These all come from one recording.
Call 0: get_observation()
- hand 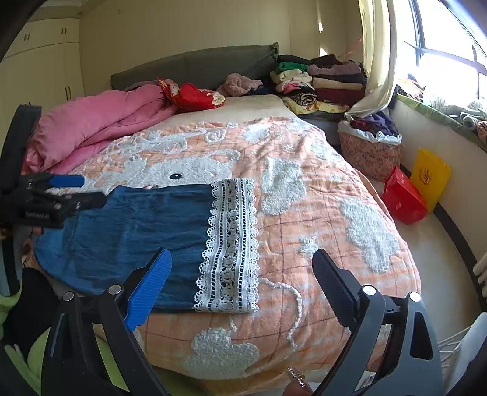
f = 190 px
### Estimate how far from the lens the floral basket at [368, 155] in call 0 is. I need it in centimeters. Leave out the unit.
111.3

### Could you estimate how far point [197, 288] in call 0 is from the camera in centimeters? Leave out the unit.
18.9

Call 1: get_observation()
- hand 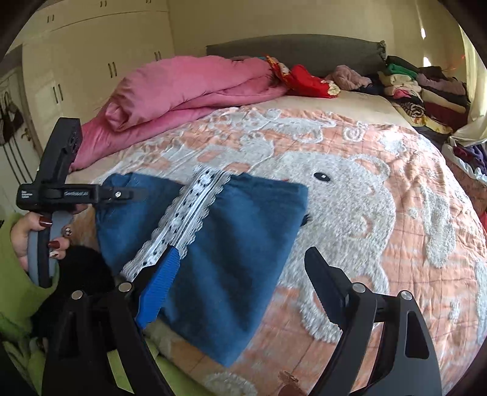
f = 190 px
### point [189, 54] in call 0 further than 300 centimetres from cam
no

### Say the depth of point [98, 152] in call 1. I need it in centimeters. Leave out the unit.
55.6

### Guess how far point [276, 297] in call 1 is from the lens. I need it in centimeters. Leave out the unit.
16.8

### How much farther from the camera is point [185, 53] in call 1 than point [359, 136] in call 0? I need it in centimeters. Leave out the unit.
98.5

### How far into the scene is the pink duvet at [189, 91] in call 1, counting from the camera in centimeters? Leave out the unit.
58.0

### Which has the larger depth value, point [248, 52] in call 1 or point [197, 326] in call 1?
point [248, 52] in call 1

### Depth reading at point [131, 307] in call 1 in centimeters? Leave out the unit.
6.1

